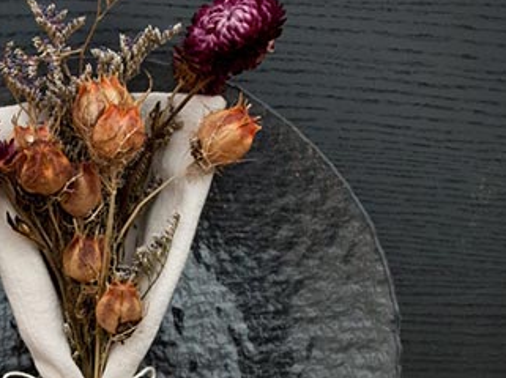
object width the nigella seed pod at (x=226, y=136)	2.3 cm
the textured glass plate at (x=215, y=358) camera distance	57.5 cm
